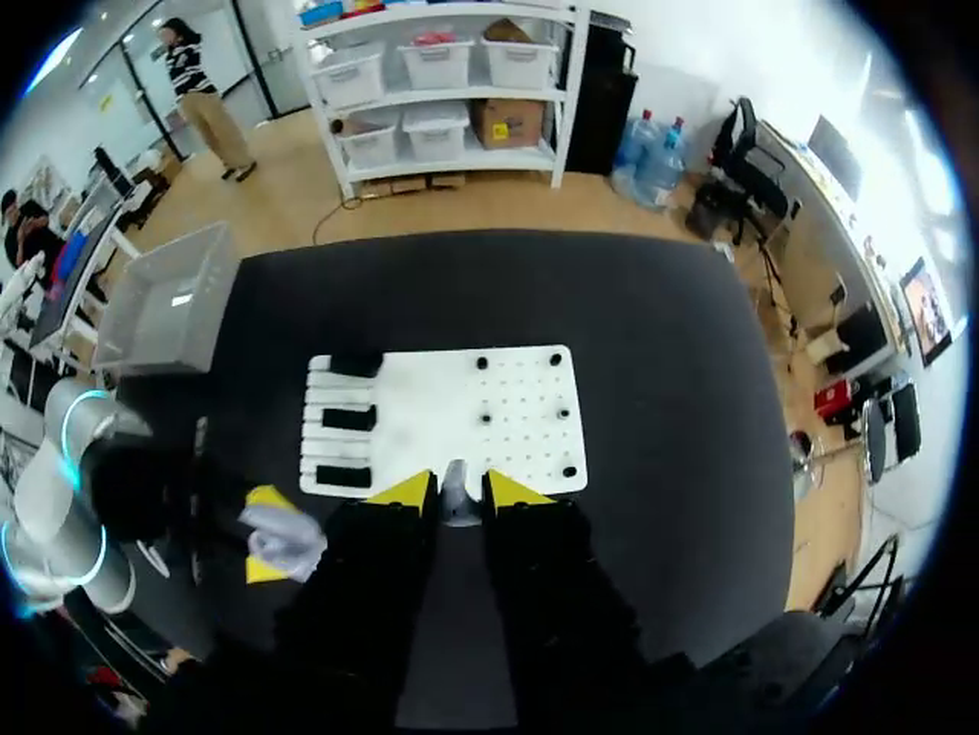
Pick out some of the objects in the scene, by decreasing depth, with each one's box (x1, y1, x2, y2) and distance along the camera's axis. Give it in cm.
cardboard box: [392, 175, 427, 194], 153.1 cm
cardboard box: [430, 173, 467, 188], 152.9 cm
white metal shelf: [347, 130, 555, 182], 145.1 cm
white storage bin: [338, 110, 398, 170], 130.7 cm
cardboard box: [473, 100, 545, 150], 129.8 cm
blue water bottle: [612, 109, 658, 199], 129.1 cm
blue water bottle: [633, 116, 685, 211], 127.5 cm
white storage bin: [402, 101, 470, 161], 124.1 cm
white metal shelf: [323, 70, 566, 118], 102.0 cm
white pegboard: [300, 346, 587, 499], 32.4 cm

